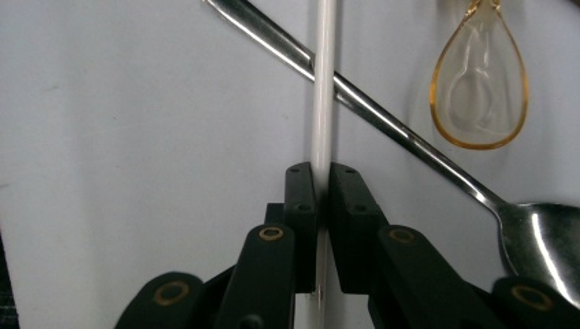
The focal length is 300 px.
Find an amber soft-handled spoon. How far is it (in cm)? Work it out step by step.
Position in the image: (478, 92)
Endpoints: (434, 74), (525, 74)
Size in pixels = 525 - 434 = 91 px
Physical size ~ 3.1 cm
Depth = focal length * physical size / size in pixels = 300 * 3.1 / 91 = 10.2 cm
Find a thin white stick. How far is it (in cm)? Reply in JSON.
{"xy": [319, 173], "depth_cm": 8.9}
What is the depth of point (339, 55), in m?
0.102
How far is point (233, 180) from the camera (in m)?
0.106
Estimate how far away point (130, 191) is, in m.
0.107
